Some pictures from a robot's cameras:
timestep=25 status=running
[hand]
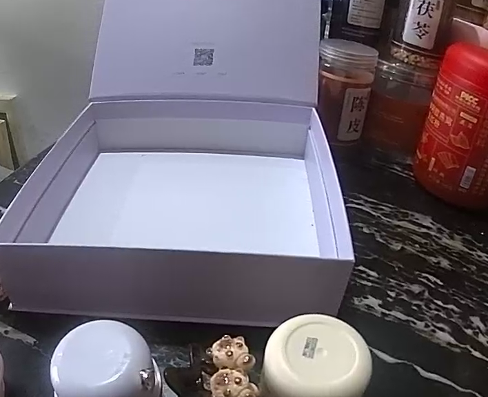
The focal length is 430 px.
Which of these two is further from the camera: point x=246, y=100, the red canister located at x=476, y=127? point x=246, y=100
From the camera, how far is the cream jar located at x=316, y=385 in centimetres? 17.1 cm
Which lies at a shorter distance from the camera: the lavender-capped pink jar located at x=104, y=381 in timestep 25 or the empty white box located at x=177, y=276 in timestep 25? the lavender-capped pink jar
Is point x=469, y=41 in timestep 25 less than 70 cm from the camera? yes
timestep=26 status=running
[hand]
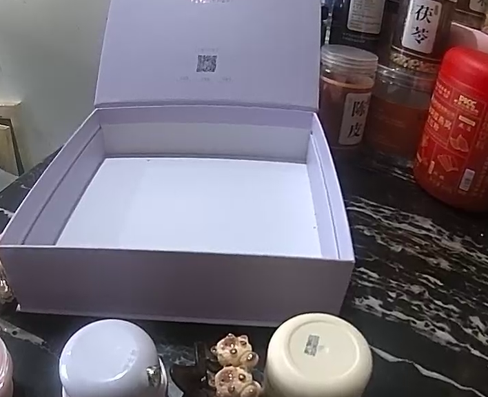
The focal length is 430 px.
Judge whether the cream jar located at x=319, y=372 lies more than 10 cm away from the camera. yes
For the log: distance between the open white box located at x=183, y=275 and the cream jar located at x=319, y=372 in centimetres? 9.9 cm
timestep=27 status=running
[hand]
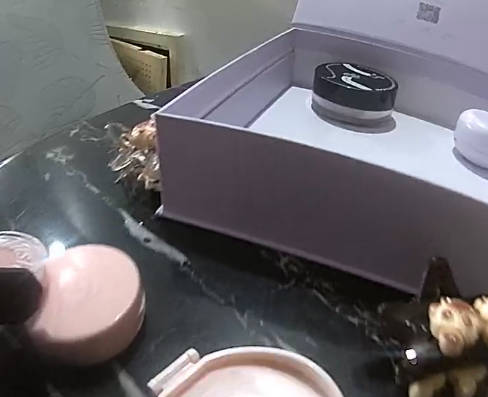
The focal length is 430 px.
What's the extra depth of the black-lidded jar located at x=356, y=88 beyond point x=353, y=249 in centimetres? 11.5 cm
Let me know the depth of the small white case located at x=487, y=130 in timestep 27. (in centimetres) 26.8 cm
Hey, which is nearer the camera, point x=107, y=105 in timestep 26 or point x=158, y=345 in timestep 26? point x=158, y=345 in timestep 26
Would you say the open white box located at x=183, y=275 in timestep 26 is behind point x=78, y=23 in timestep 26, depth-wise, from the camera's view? no
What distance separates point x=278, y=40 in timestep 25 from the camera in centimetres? 40.5 cm
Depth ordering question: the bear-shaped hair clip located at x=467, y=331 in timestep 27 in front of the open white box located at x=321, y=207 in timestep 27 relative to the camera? yes
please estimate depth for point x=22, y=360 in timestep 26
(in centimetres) 22.9 cm
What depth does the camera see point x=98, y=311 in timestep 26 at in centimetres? 25.9 cm
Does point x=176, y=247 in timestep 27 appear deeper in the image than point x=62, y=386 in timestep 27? yes
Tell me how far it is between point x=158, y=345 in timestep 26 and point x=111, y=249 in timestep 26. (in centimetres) 6.7 cm
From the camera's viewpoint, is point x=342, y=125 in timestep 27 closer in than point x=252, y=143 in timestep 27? no
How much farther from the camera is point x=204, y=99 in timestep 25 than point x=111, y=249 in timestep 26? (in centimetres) 17.3 cm
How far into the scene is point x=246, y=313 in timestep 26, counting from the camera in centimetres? 25.6 cm
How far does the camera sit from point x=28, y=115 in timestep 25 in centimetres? 87.3 cm
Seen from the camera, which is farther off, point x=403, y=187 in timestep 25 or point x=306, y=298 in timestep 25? point x=403, y=187 in timestep 25
